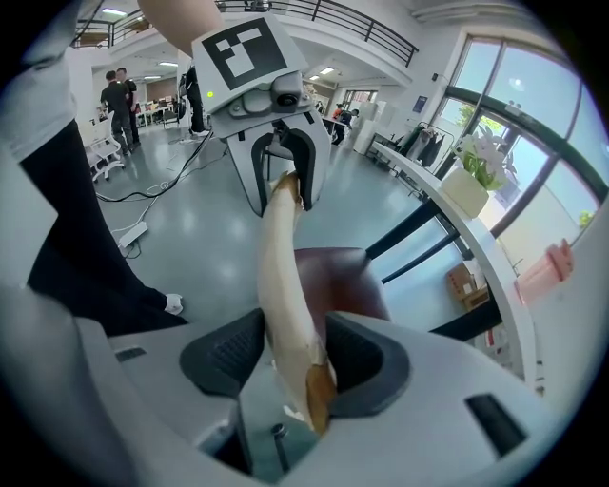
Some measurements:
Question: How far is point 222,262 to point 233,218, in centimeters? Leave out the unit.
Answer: 39.3

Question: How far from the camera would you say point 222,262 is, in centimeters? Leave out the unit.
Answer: 81.5

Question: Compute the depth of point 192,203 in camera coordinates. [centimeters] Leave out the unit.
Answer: 104.3

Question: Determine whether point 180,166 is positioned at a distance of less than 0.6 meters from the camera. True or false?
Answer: False.

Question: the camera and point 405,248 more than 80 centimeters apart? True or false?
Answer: True.

